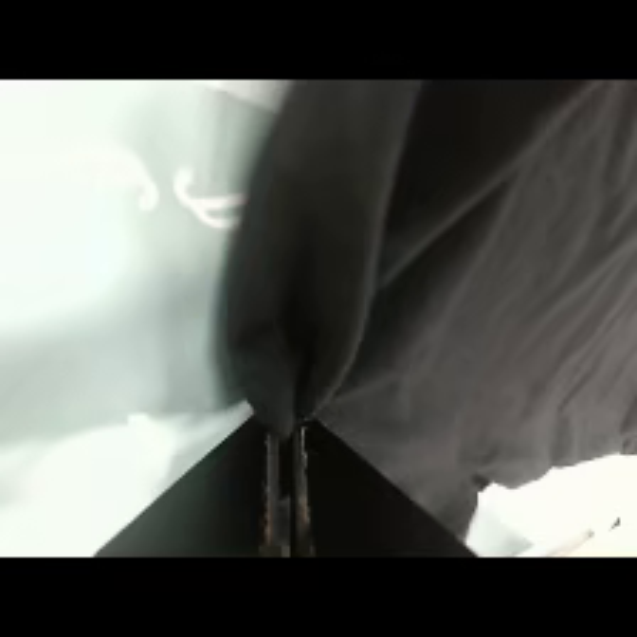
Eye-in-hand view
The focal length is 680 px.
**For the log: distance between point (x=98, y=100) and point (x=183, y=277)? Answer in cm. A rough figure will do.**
4

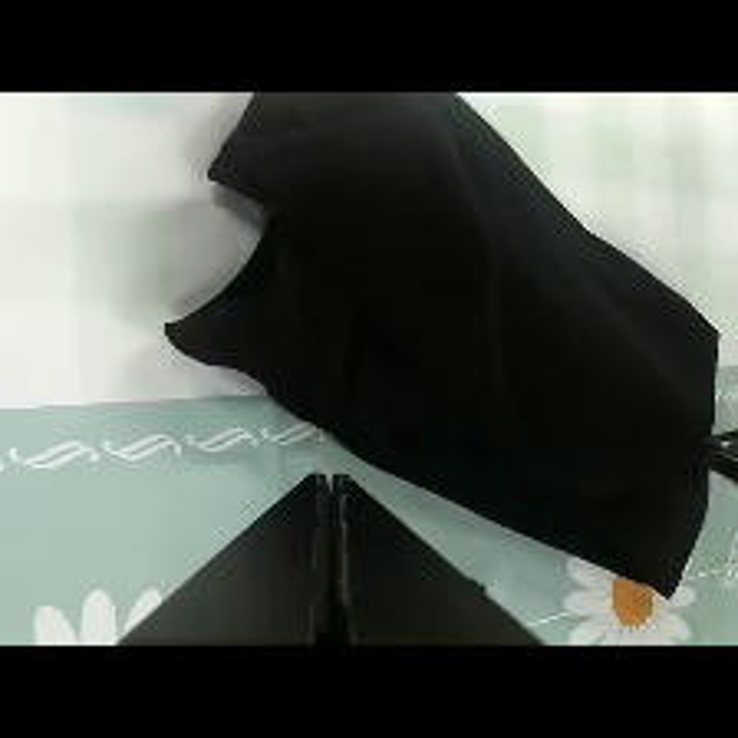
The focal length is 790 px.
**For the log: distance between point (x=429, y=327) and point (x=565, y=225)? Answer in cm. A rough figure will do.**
11

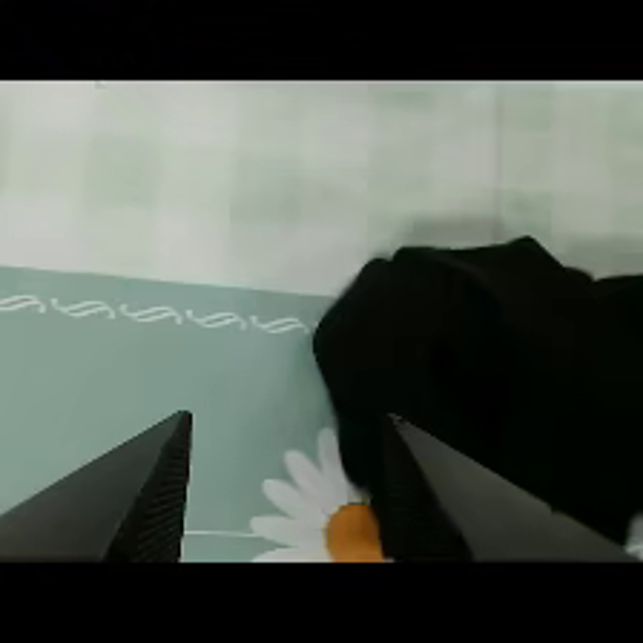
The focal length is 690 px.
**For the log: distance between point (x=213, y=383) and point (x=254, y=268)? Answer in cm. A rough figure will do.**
7

